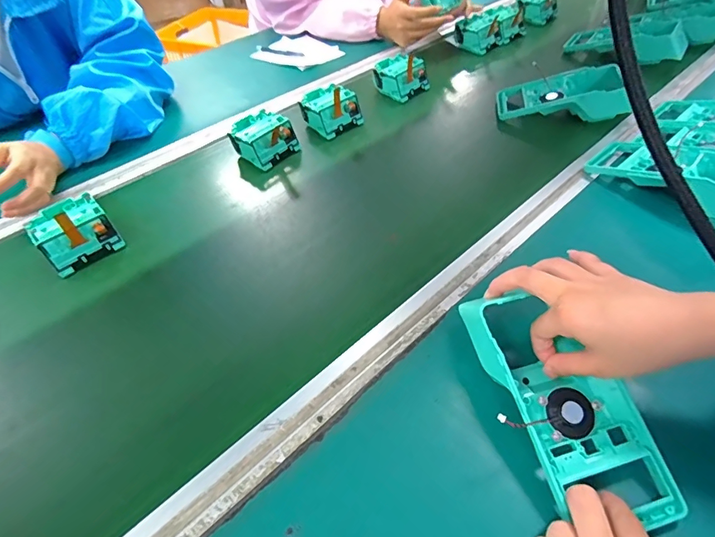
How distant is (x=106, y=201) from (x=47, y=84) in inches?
11.09

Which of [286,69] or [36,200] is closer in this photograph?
[36,200]

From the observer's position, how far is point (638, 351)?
0.274 meters

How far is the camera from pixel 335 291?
555 mm

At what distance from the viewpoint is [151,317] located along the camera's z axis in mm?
462

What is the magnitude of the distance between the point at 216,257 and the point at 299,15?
2.116 feet

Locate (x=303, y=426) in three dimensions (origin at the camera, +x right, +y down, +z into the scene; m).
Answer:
(-0.043, 0.127, 0.340)

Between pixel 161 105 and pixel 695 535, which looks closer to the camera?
pixel 695 535

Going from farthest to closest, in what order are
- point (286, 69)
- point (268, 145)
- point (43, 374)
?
point (286, 69) → point (268, 145) → point (43, 374)

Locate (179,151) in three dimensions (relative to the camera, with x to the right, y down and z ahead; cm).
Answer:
(-27.2, -17.9, 64.8)

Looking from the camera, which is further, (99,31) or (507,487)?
(99,31)

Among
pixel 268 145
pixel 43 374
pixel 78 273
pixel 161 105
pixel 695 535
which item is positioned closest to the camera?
pixel 695 535

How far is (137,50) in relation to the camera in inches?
25.39

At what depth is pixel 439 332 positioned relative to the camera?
0.385 metres

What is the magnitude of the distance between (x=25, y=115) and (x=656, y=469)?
3.018 feet

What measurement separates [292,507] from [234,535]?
0.132 ft

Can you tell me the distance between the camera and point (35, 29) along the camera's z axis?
2.039 ft

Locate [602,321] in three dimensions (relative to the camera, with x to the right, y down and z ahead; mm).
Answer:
(166, 36, 287)

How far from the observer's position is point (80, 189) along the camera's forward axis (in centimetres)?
56.4

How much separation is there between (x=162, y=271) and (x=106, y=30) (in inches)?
16.79

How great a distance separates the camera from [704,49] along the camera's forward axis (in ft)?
2.522

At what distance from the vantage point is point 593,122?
623 mm

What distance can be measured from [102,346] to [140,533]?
20.3 centimetres
